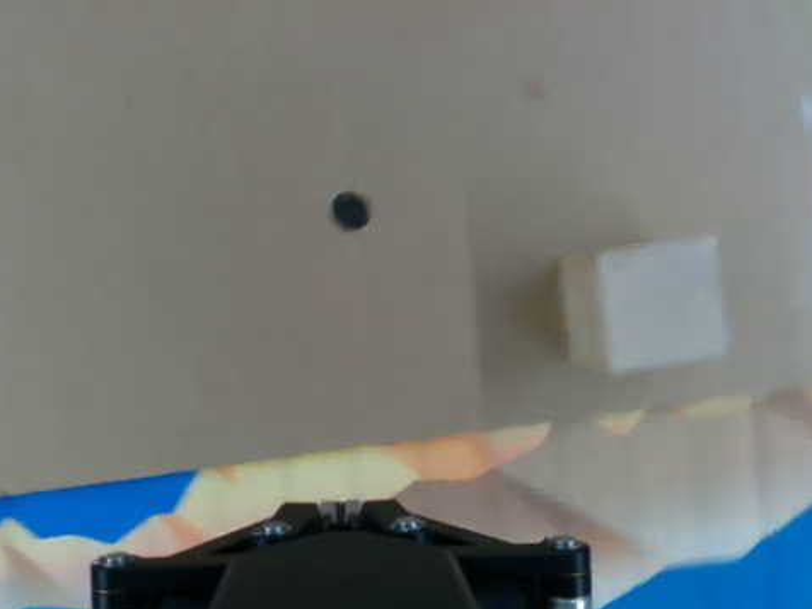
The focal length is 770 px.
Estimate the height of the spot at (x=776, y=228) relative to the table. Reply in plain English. Its height is 0.0cm.
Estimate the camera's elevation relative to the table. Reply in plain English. It's 44.0cm up.
